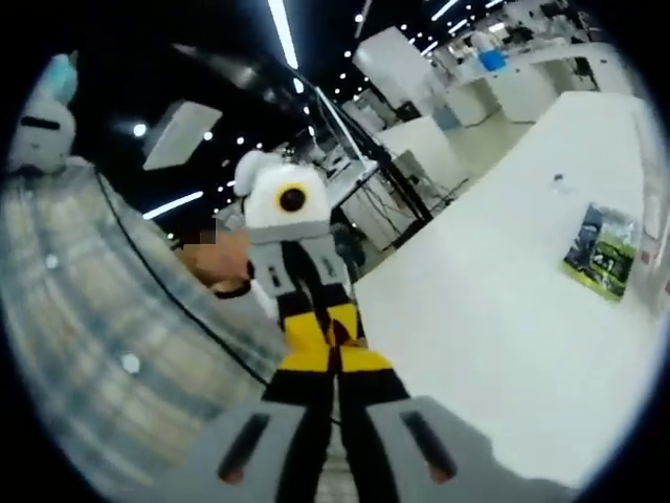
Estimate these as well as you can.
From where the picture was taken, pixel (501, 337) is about nineteen centimetres away.
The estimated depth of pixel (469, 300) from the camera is twenty-seven centimetres.
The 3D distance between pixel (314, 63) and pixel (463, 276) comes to four hundred fifty-seven centimetres.
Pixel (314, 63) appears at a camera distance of three hundred eight centimetres.
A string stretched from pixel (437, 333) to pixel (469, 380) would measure ten centimetres.
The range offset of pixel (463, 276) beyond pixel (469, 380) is thirteen centimetres.
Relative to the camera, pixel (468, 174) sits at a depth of one hundred eighty-four centimetres.
